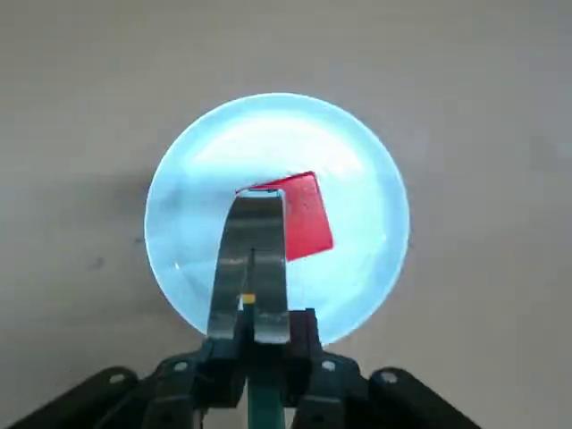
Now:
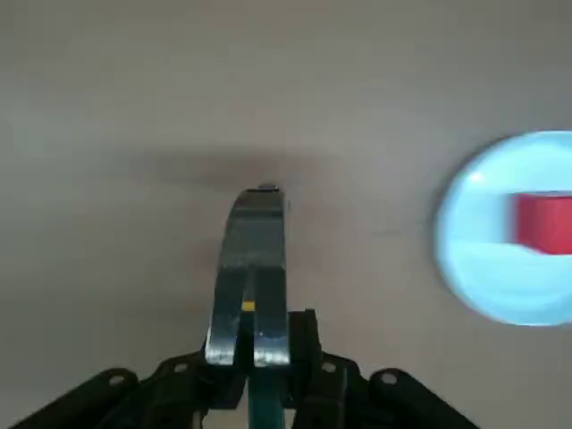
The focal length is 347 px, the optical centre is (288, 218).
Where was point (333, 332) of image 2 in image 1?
hidden
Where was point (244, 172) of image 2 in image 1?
out of view
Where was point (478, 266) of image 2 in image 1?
hidden
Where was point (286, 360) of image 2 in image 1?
moved
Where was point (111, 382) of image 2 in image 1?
on the gripper
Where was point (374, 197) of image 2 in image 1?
[61, 221]
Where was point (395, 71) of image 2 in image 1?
[42, 47]
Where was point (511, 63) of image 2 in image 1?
[195, 19]
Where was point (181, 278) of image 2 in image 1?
out of view
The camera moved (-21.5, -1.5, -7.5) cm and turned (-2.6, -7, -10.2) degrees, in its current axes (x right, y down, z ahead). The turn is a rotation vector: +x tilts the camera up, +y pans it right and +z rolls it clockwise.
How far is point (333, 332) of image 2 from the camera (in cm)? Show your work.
Match in image 1: hidden, so can't triangulate
Depth ≈ 36.4 cm
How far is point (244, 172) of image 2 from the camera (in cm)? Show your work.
Match in image 1: out of view, so can't triangulate
Depth ≈ 34.2 cm
